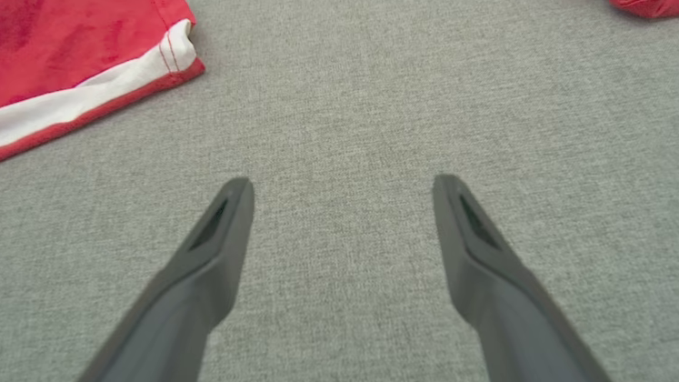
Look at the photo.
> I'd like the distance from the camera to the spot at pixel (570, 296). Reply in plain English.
The camera sees the spot at pixel (570, 296) at a depth of 14.9 centimeters.
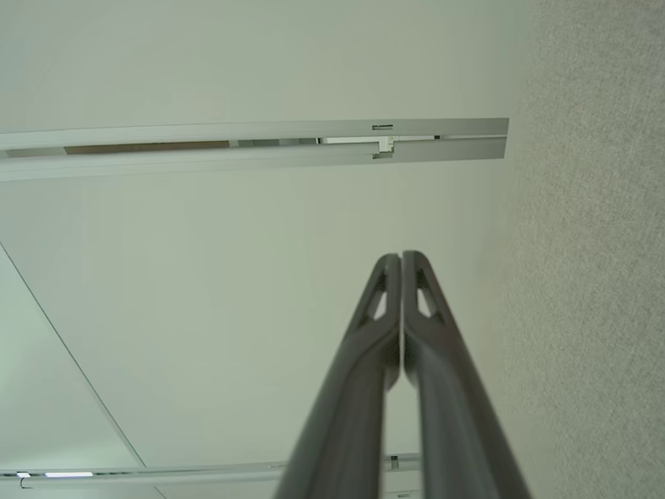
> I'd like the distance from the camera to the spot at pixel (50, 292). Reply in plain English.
The camera sees the spot at pixel (50, 292) at a depth of 95.7 centimeters.
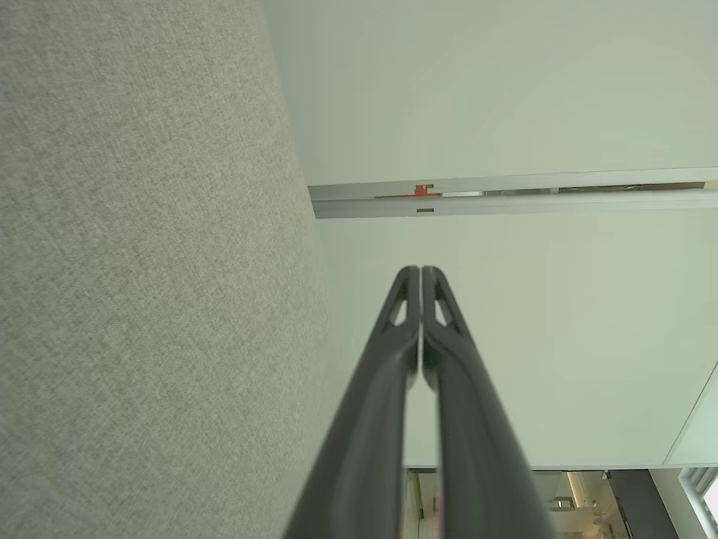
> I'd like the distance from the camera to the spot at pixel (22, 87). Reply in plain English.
The camera sees the spot at pixel (22, 87) at a depth of 14.0 centimeters.
